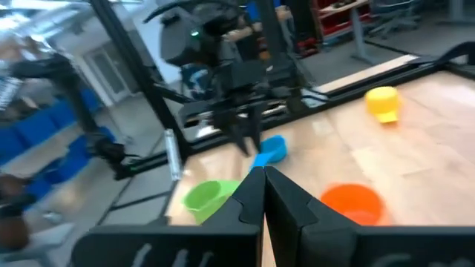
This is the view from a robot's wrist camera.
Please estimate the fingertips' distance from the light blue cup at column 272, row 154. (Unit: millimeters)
About 408 mm straight-line.
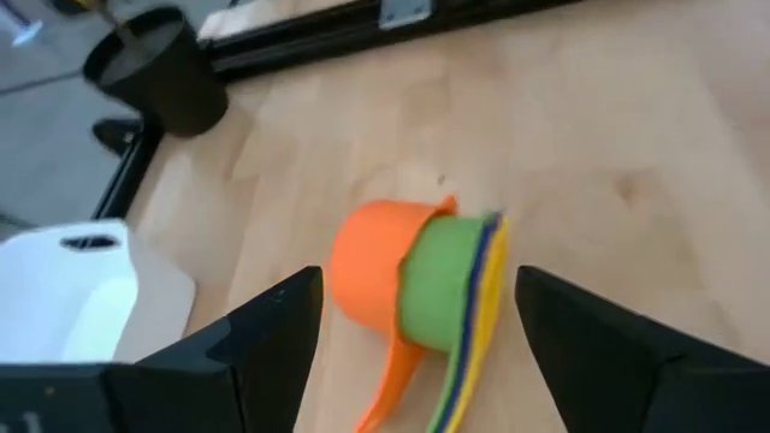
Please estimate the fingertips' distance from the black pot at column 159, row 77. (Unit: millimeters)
About 388 mm straight-line.
